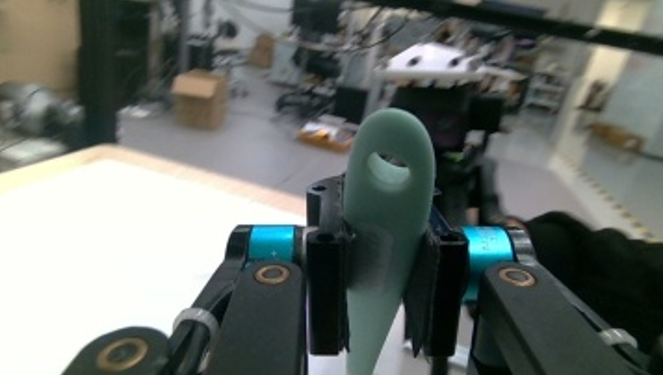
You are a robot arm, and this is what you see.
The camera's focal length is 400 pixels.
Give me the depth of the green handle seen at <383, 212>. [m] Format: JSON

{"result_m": 0.086}

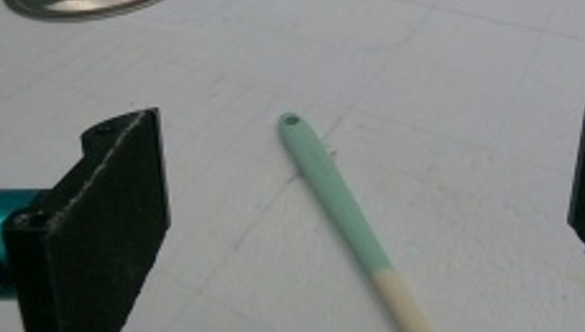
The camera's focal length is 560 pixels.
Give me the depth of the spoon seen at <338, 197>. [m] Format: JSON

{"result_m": 0.245}

